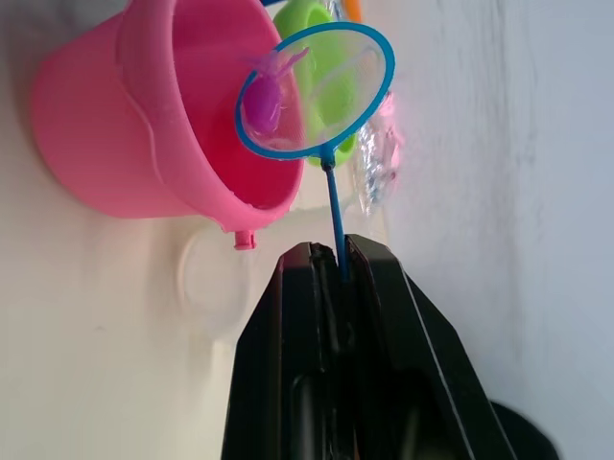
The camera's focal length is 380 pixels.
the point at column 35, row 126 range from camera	0.162 m
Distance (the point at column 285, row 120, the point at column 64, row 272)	0.130 m
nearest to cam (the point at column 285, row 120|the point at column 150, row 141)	The point at column 150, row 141
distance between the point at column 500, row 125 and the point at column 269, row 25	0.553 m
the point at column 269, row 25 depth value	0.175 m
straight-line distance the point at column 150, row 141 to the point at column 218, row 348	0.181 m
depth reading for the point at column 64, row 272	0.181 m
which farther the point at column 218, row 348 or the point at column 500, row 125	The point at column 500, row 125
